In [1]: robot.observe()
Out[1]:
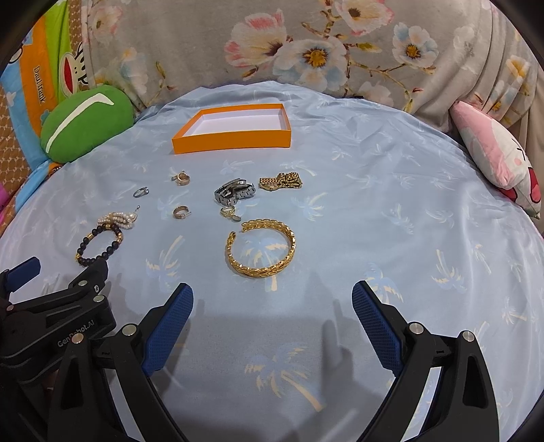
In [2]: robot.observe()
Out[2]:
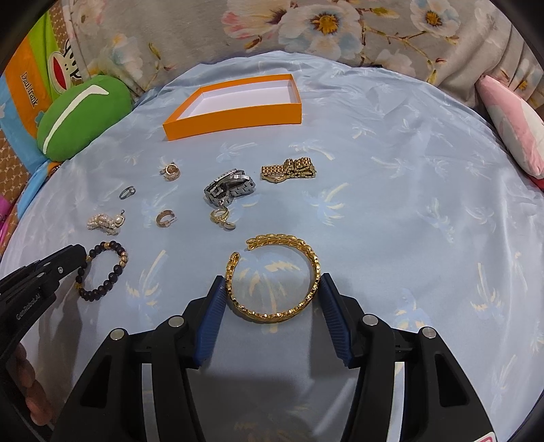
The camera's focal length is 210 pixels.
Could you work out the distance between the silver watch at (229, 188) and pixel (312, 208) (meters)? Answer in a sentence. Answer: The real-world distance between the silver watch at (229, 188) and pixel (312, 208) is approximately 0.070 meters.
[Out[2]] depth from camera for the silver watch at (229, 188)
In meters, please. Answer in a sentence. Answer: Seen from the camera, the silver watch at (229, 188) lies at a depth of 0.171 meters.
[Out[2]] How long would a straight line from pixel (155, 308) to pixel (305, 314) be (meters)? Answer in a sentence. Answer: Between pixel (155, 308) and pixel (305, 314), the distance is 0.099 meters.
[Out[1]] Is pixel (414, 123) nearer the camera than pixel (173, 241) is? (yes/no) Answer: no
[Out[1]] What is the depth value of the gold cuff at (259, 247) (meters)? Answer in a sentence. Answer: The depth of the gold cuff at (259, 247) is 0.180 meters.
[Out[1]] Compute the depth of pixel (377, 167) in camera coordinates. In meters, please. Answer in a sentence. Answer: The camera sees pixel (377, 167) at a depth of 0.293 meters.
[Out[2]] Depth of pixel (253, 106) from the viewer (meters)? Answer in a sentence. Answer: Measured from the camera, pixel (253, 106) is 0.244 meters away.
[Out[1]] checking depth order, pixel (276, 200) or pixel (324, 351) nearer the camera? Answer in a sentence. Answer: Between pixel (276, 200) and pixel (324, 351), the one that comes first in depth is pixel (324, 351).
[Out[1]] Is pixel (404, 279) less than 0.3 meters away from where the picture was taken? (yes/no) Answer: yes
